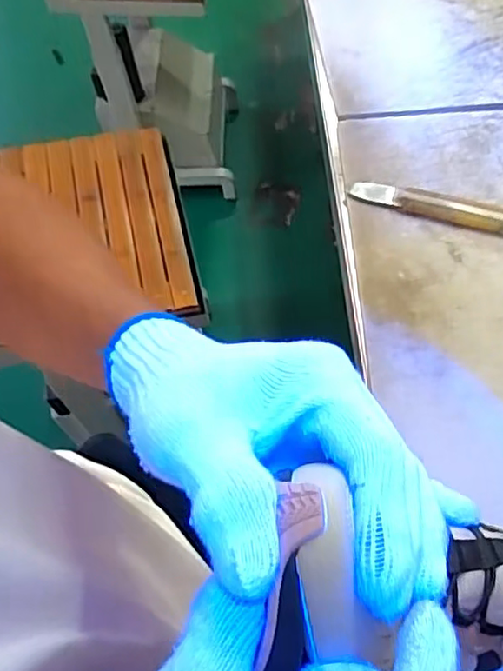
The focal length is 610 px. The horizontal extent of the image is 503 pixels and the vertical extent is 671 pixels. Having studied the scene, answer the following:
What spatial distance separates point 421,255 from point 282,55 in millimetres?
1649

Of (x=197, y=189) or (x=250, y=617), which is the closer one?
(x=250, y=617)

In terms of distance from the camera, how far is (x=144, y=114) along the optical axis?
1540mm

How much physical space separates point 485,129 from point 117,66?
1.023 metres

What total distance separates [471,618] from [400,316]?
0.956 feet

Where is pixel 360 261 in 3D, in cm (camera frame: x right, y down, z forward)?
(10.3, -6.3, 54.2)

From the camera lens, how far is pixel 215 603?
0.704 ft

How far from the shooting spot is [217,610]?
0.213 meters

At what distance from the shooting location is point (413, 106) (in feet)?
2.151

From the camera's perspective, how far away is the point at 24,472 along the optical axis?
0.355 m

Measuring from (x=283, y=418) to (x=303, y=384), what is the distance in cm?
1.6

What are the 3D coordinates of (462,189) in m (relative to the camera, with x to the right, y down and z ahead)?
(0.213, -0.140, 0.583)

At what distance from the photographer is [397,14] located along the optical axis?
0.754 m

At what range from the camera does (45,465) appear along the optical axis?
0.372 m

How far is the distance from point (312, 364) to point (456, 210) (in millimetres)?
371

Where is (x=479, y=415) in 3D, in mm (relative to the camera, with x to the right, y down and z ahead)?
(181, 65, 444)

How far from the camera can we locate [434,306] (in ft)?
1.669

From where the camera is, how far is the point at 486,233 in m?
0.543

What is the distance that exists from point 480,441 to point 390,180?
0.930 feet
